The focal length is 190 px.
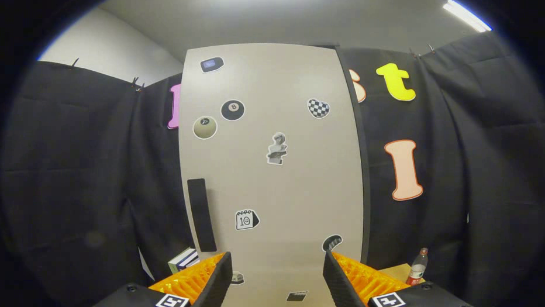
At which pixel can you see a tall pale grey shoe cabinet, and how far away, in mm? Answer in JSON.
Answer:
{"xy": [276, 196], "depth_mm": 323}

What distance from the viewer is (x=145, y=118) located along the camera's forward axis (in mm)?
978

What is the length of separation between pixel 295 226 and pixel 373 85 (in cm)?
91.1

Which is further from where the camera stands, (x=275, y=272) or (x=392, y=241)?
(x=392, y=241)

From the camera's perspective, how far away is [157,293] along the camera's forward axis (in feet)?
0.189

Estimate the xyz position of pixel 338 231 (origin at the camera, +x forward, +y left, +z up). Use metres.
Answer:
(0.328, -0.130, -0.172)

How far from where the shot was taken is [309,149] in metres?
0.344

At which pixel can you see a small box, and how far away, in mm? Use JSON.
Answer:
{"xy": [183, 259], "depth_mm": 476}

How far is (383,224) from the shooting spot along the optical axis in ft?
2.359

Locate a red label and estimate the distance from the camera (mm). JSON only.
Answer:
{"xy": [417, 269], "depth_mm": 411}

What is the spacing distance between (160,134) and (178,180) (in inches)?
12.99

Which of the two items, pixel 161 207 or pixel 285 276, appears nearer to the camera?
pixel 285 276

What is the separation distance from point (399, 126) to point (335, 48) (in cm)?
60.7

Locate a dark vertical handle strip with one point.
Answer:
[201,214]

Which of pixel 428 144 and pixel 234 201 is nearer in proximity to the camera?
pixel 234 201

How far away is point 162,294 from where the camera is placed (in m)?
0.058

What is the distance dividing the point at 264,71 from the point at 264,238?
1.201 ft

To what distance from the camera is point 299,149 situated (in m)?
0.341

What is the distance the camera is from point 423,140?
0.722 meters

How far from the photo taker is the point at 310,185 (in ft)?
1.099

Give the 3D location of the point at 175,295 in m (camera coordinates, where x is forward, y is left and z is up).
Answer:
(0.060, 0.052, -0.079)
